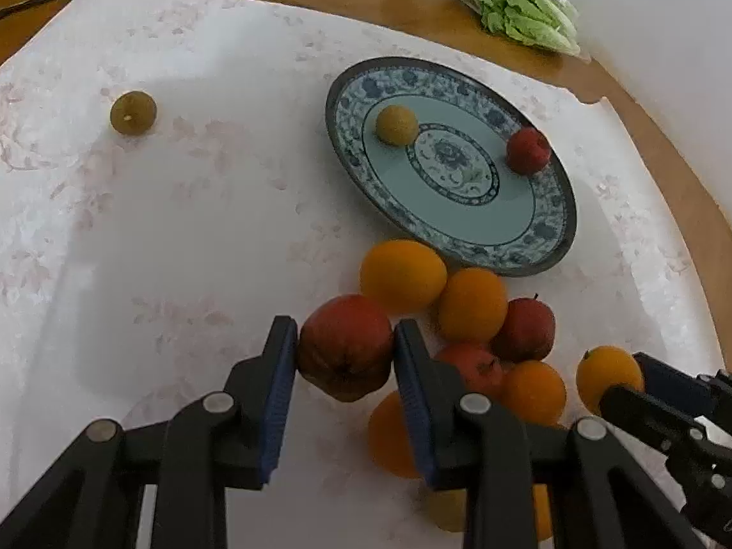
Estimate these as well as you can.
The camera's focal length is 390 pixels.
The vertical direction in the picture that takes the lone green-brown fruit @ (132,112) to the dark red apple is down.
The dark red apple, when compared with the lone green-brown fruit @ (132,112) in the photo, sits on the right.
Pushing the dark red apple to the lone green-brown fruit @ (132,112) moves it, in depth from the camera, farther
